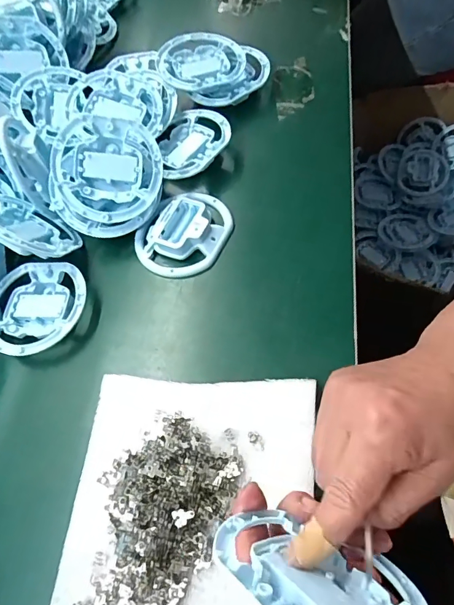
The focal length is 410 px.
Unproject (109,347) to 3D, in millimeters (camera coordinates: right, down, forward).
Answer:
(-114, 44, 404)

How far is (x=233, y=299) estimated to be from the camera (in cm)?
40.2

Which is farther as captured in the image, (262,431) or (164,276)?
(164,276)

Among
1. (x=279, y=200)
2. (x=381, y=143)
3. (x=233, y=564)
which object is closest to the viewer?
(x=233, y=564)

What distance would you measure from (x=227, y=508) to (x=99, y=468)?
11.3cm

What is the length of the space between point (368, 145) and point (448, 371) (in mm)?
838

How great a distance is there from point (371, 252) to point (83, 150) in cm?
60.3

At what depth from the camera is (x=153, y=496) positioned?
300mm

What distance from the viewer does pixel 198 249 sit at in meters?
0.430

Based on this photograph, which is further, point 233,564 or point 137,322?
point 137,322

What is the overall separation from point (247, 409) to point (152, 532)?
11.3 cm

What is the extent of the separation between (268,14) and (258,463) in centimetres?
62.7

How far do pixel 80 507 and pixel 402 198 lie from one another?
0.828 metres

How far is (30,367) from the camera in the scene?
0.415 m

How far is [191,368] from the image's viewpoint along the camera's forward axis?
366 mm

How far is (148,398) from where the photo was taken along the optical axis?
14.04 inches

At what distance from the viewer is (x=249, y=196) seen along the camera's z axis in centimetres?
46.6

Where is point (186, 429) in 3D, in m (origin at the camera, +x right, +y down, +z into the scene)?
(-0.032, 0.101, 0.324)

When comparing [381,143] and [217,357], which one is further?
[381,143]

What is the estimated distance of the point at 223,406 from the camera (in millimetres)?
337

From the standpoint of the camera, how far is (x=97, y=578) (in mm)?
291

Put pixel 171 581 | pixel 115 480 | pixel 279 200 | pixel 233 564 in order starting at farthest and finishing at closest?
pixel 279 200 → pixel 115 480 → pixel 171 581 → pixel 233 564

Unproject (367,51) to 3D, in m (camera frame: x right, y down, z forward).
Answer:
(0.269, -0.479, 0.814)
